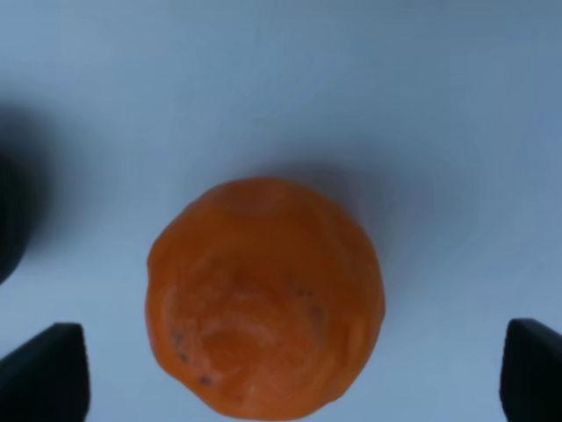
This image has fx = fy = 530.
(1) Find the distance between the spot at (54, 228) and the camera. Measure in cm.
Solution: The camera is 20.2 centimeters from the spot at (54, 228).
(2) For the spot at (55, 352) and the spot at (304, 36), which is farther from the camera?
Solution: The spot at (304, 36) is further.
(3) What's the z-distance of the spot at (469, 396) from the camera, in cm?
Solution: It's 20.1 centimeters away.
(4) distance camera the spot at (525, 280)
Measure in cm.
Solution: Its depth is about 18.9 centimeters.
